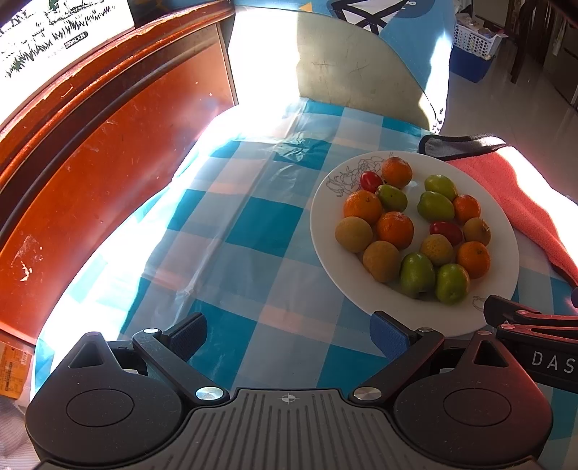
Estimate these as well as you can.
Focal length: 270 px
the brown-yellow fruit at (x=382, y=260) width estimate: 32 mm.
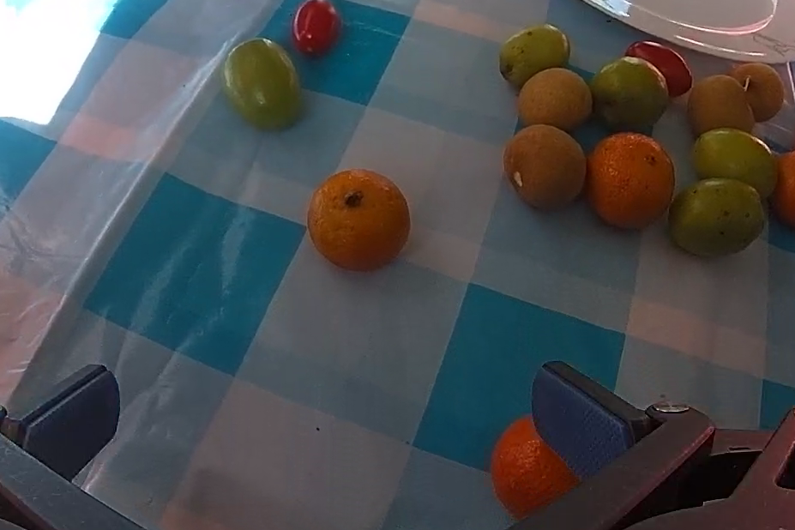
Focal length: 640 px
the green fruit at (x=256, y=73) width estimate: 26 mm.
